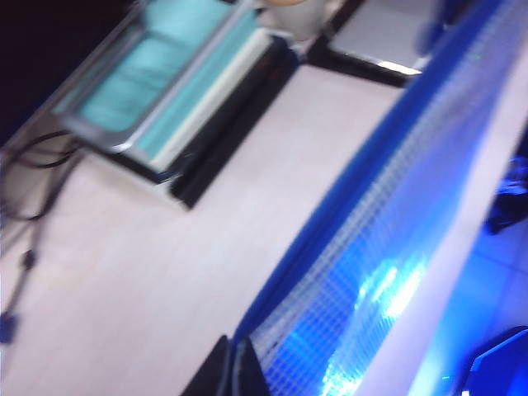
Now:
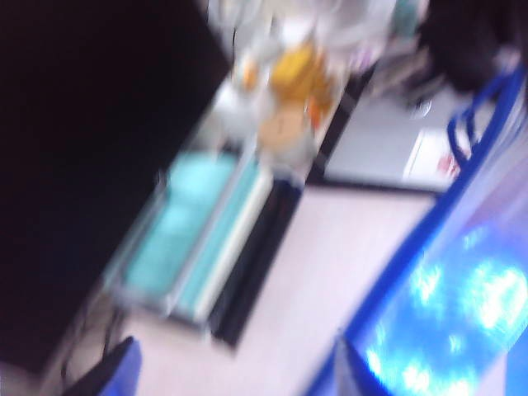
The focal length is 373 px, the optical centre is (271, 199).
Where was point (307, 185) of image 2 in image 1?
[307, 58]
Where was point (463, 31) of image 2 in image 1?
out of view
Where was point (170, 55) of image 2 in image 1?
out of view
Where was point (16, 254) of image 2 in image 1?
out of view
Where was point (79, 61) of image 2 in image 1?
out of view
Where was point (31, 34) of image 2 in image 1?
out of view
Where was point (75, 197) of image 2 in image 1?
out of view
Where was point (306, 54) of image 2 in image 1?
out of view
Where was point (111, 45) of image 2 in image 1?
out of view
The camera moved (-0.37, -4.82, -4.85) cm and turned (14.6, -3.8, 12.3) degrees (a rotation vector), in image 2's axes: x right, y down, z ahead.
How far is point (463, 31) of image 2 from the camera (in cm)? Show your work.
Same point in image 1: out of view, so can't triangulate
Estimated depth ≈ 19.4 cm
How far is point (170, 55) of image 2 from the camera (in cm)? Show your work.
Same point in image 1: out of view, so can't triangulate
Estimated depth ≈ 53.0 cm
